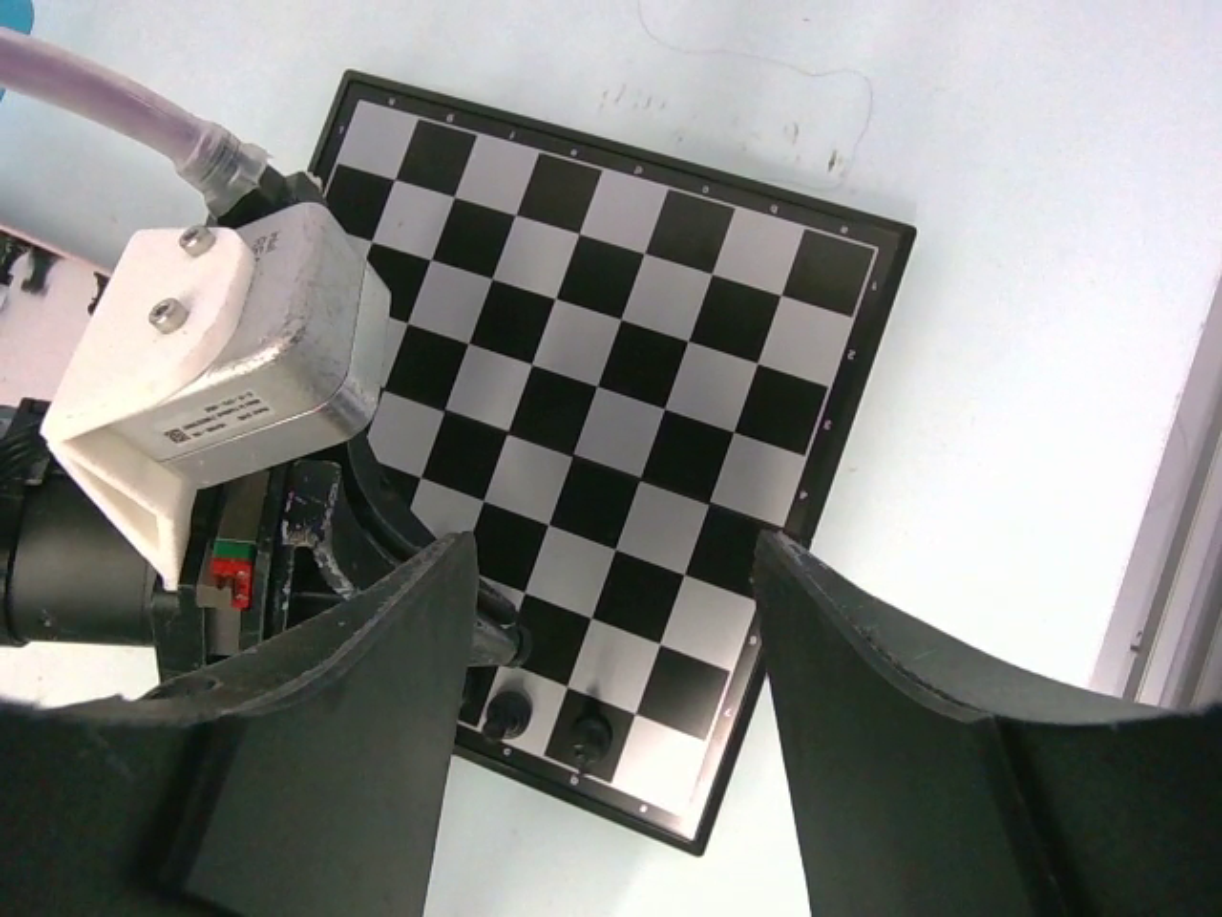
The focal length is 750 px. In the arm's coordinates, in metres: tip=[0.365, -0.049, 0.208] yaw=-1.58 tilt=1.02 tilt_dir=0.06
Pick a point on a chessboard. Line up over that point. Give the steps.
Chessboard: at (634, 335)
Where the gripper would land: (662, 552)
Offset right in the image ~ -0.011 m
Offset up in the image ~ 0.095 m
Image right, in the arm's axes = (cos(yaw), sin(yaw)) = (cos(-1.58), sin(-1.58)) = (-0.009, -1.000)
Image up, in the arm's axes = (-sin(yaw), cos(yaw)) = (1.000, -0.009)
Move = offset right * image right + offset up * image up = -0.011 * (-0.009, -1.000) + 0.095 * (1.000, -0.009) = (0.095, 0.010) m
Goal = tip + move = (0.365, -0.049) + (0.095, 0.010) = (0.460, -0.039) m
Length of the move = sqrt(0.095**2 + 0.010**2) = 0.096 m
Lined up before the move (within 0.02 m)? 0.096 >= 0.02, so no
